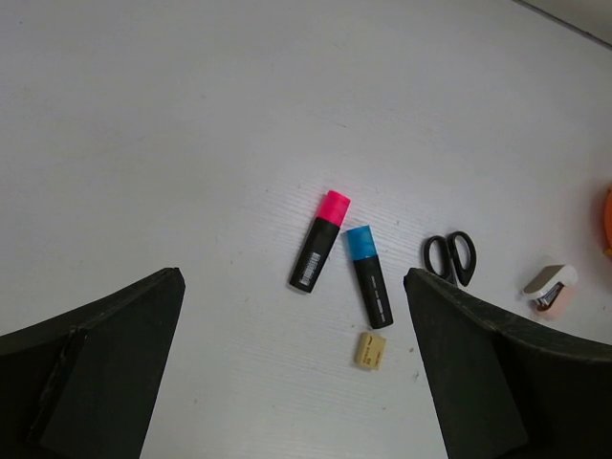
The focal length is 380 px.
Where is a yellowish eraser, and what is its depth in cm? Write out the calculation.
Location: (369, 351)
Edge pixels: (365, 369), (374, 333)
Size in pixels = √((374 − 365)² + (369 − 333)²) = 37 px
Physical size ≈ 3.5 cm
Depth = focal length × physical size ÷ size in pixels = 380 × 3.5 ÷ 37 = 35.9 cm
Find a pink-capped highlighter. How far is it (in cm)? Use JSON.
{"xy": [319, 241], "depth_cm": 36.8}
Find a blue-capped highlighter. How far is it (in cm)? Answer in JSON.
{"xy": [367, 289], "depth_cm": 37.6}
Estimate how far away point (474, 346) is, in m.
0.091
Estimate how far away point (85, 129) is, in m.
0.342
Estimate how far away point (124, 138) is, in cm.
35.0
